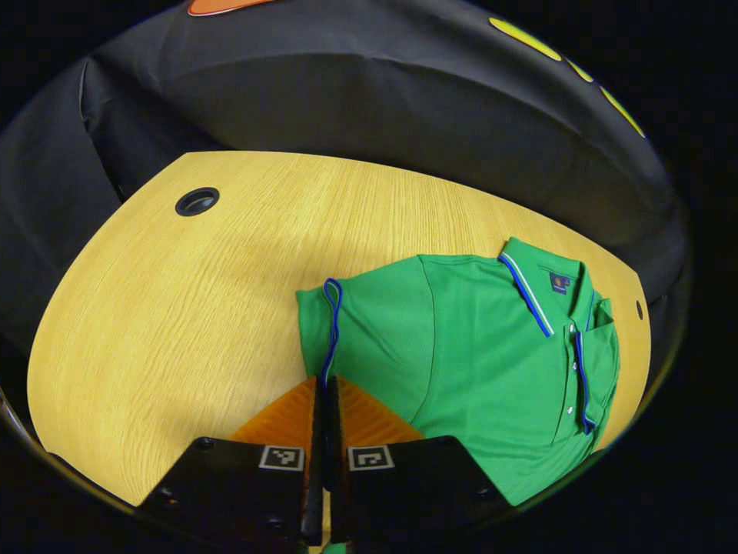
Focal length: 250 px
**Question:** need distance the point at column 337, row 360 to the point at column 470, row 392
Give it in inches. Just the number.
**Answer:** 3.8

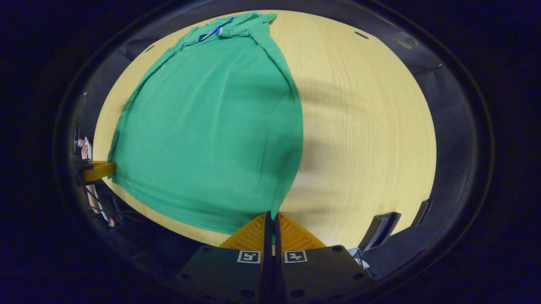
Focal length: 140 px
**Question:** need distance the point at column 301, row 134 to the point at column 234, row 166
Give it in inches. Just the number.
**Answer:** 3.1

